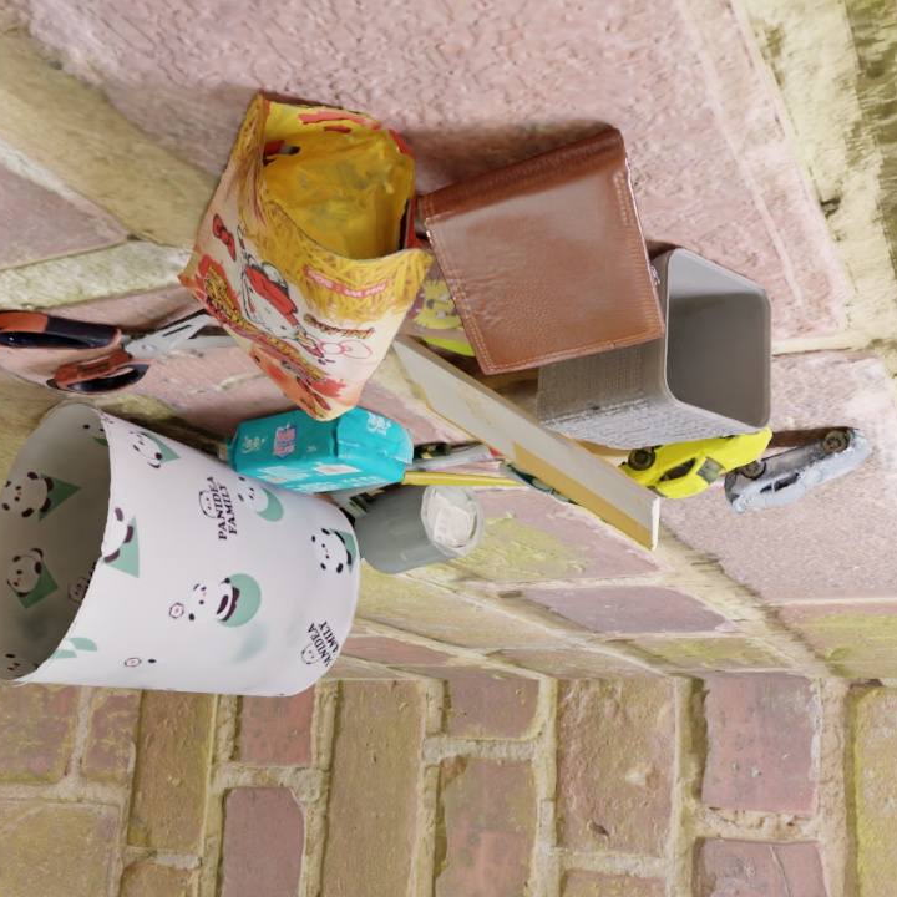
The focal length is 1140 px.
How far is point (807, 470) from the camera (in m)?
0.91
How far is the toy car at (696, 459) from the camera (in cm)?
75.0
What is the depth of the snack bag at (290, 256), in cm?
59.0
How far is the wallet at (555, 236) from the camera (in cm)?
56.5
